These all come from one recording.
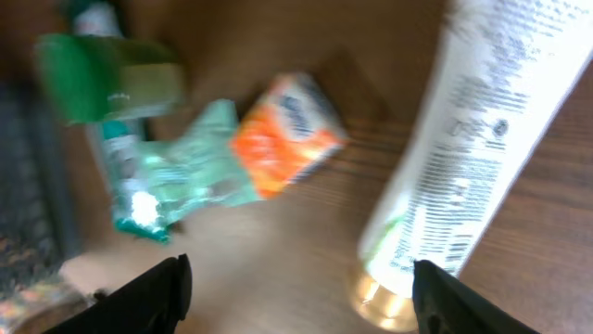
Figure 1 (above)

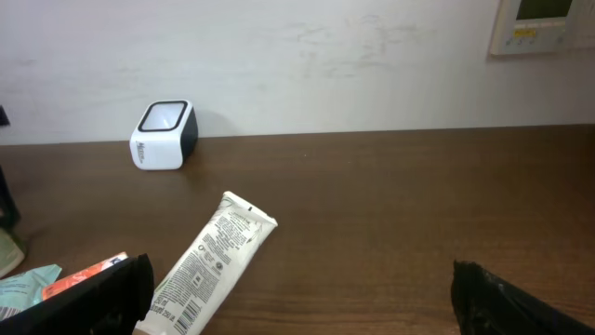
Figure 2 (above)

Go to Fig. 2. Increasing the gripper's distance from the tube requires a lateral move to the right.
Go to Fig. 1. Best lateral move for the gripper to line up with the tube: right.
